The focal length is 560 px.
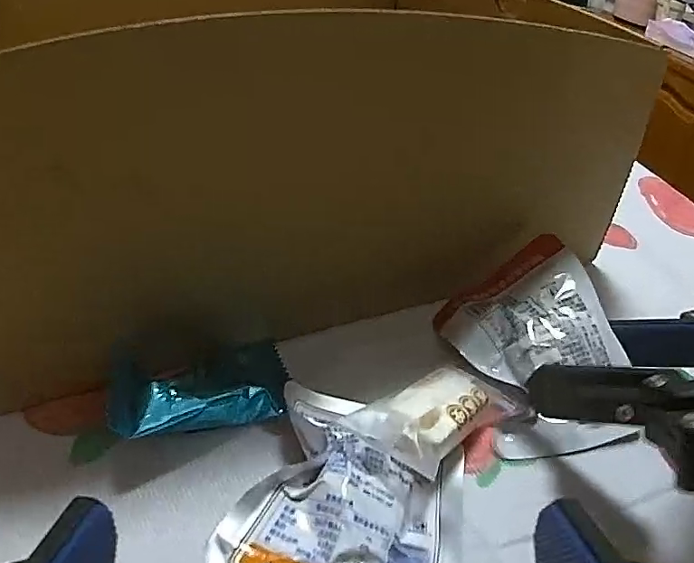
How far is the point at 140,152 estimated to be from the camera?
0.14 m

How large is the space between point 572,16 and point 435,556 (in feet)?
0.83

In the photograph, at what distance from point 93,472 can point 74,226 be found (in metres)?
0.08

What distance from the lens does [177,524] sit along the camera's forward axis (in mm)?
145

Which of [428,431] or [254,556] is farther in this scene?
[428,431]

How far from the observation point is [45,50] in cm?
10.6

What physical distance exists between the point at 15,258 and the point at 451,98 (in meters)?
0.14

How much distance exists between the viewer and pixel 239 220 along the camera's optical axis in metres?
0.16

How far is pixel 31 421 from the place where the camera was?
0.17 m

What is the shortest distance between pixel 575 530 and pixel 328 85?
125mm

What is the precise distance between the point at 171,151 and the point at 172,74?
2.2 cm

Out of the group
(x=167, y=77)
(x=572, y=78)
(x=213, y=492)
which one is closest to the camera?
(x=167, y=77)

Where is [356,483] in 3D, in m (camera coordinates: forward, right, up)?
(0.145, 0.003, -0.055)

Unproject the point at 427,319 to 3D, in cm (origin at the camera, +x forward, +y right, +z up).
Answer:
(22.6, 3.3, -1.5)

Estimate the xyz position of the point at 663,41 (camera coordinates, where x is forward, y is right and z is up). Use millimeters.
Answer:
(1218, 841, 670)

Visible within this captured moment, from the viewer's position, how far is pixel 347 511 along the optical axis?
0.14 meters

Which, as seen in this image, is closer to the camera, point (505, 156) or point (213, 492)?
point (213, 492)

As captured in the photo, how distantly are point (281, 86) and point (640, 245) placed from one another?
25.1cm

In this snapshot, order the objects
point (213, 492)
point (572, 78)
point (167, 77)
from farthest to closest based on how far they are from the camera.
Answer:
1. point (572, 78)
2. point (213, 492)
3. point (167, 77)

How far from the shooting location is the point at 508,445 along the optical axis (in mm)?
179

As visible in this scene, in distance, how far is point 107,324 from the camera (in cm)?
16.5

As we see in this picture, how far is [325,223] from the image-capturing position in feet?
0.59

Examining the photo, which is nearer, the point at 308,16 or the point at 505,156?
the point at 308,16
